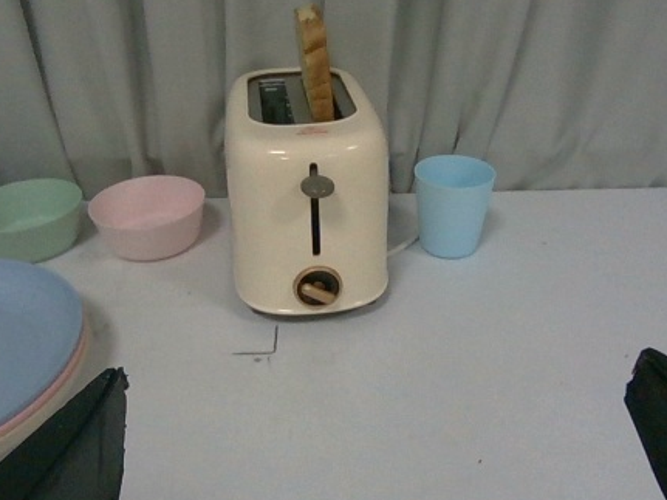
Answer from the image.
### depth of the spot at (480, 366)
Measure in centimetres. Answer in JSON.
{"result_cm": 47.8}

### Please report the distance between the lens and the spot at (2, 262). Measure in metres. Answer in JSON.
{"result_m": 0.526}

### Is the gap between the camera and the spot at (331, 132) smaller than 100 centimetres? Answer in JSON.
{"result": true}

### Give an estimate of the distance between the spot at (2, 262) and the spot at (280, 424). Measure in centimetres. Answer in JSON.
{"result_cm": 29.5}

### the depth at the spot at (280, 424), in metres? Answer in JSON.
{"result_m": 0.424}

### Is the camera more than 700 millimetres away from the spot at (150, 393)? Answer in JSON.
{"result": false}

